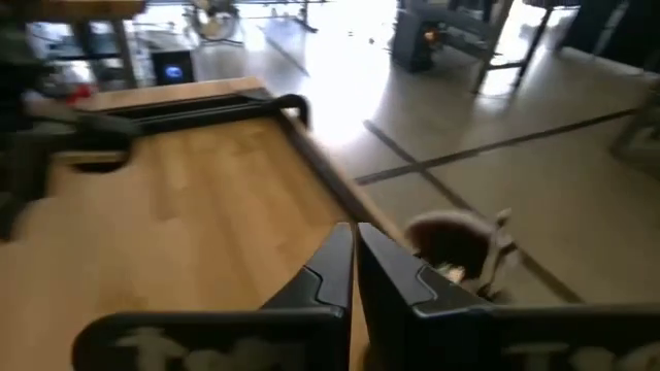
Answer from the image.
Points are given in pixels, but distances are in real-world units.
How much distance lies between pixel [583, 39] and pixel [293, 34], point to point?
3.46 m.
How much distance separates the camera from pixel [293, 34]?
3.94 m.
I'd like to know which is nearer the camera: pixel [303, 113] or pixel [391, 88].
Pixel [303, 113].
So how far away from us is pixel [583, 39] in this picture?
3.97 m.
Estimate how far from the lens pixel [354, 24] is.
4.24 m.
